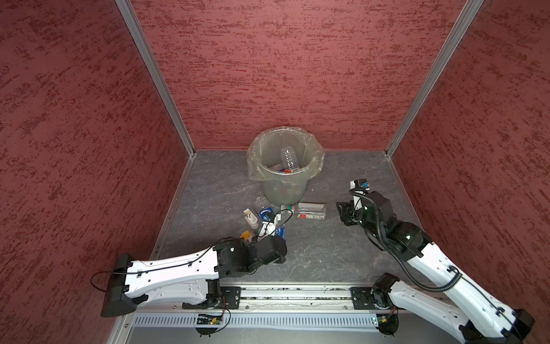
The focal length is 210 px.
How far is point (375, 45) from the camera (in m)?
0.814
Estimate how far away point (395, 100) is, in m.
1.012
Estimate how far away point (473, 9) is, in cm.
71.2
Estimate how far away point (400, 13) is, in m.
0.736
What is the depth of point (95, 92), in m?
0.627
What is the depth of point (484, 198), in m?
0.686
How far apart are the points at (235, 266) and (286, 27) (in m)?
0.810
